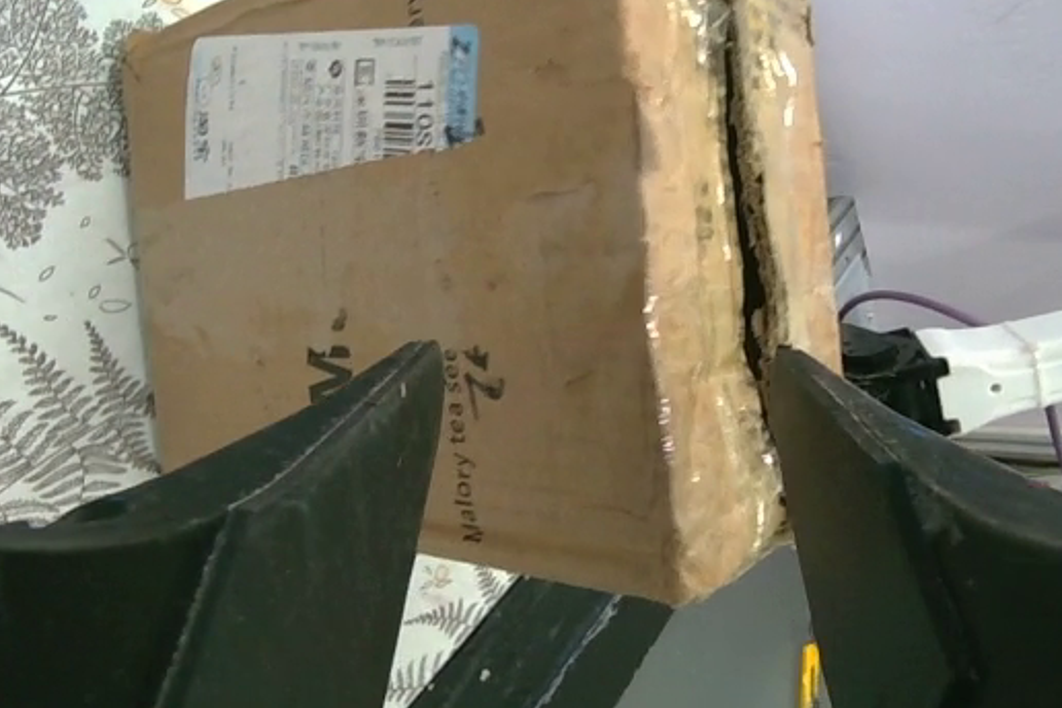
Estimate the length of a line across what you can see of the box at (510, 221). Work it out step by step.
Real size ~ 22.8 cm
Opposite edges: (139, 252), (825, 196)
Size in the image = sqrt((825 - 139)**2 + (252 - 196)**2) = 688 px
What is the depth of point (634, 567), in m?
0.167
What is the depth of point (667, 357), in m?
0.165
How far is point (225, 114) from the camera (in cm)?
24.3
